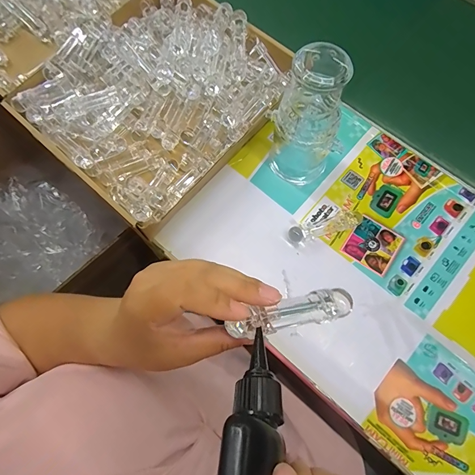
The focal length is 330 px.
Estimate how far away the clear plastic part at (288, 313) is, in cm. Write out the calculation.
Edges: (225, 327), (352, 299)
Actual span ≈ 8.9 cm
Span in pixels = √((352 - 225)² + (327 - 299)²) = 130 px
Distance = focal length · actual span / span in pixels = 330 · 8.9 / 130 = 22.6 cm
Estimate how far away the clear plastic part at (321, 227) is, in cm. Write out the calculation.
Edges: (287, 238), (362, 215)
Actual span ≈ 9.9 cm
Span in pixels = √((362 - 287)² + (238 - 215)²) = 78 px
Distance = focal length · actual span / span in pixels = 330 · 9.9 / 78 = 41.9 cm
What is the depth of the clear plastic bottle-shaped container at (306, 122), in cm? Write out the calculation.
Edges: (333, 43), (287, 182)
Actual span ≈ 17.0 cm
Span in pixels = √((333 - 287)² + (182 - 43)²) = 146 px
Distance = focal length · actual span / span in pixels = 330 · 17.0 / 146 = 38.4 cm
